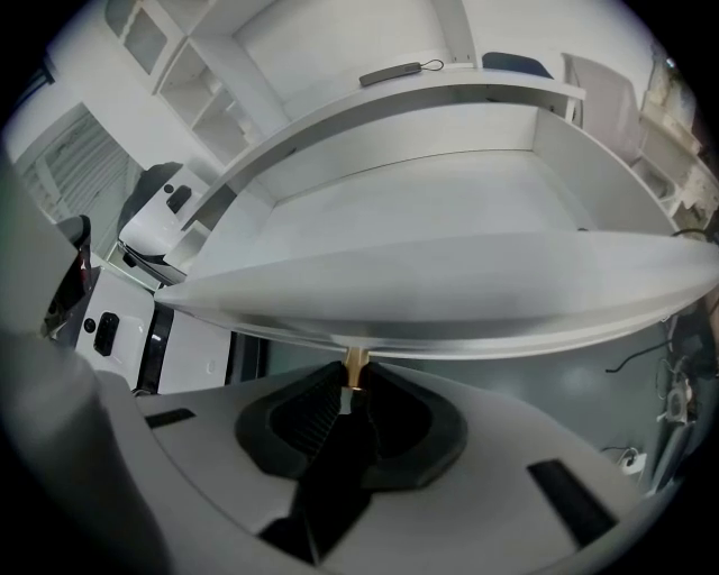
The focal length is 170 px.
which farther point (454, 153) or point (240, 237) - Point (240, 237)
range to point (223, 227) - 10.5 inches
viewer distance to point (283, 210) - 12.8 inches
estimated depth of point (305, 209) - 11.5 inches
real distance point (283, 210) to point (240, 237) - 4.1 inches
